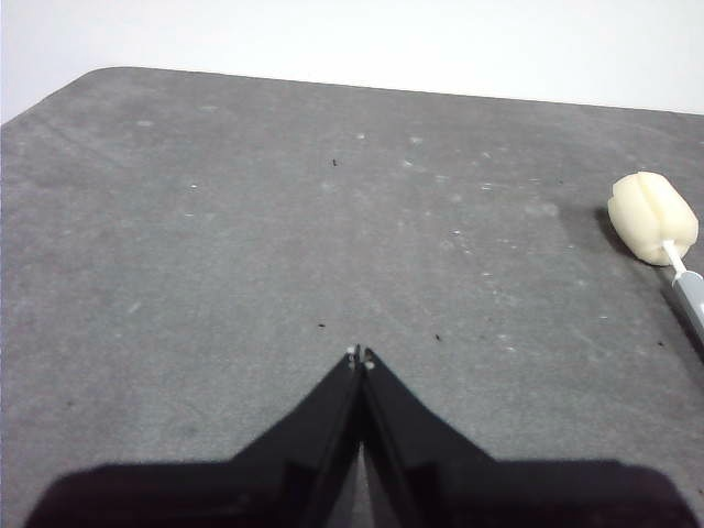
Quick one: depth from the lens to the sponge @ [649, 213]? Roughly 38.6 cm.
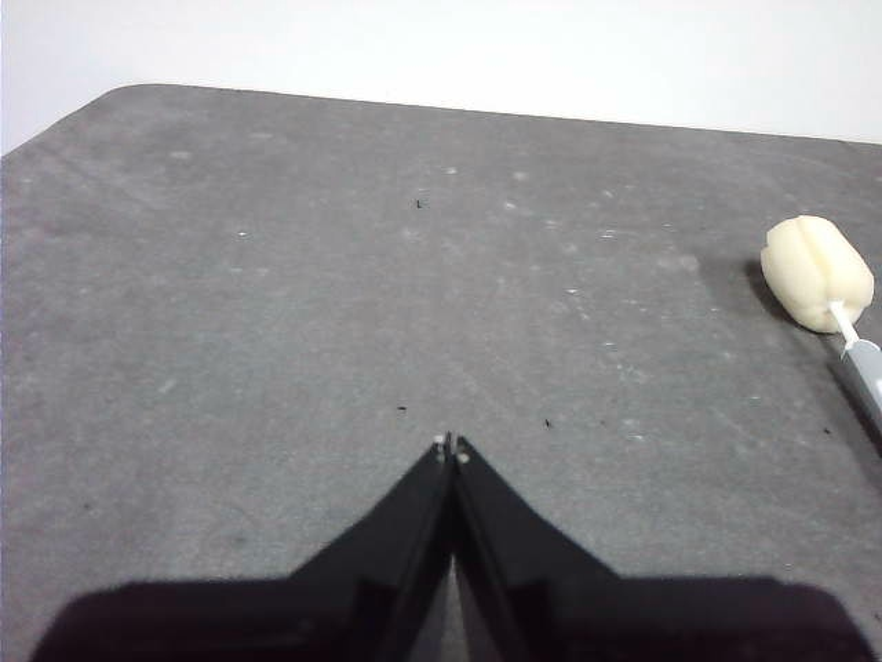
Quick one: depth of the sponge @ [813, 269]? Roughly 38.4 cm.
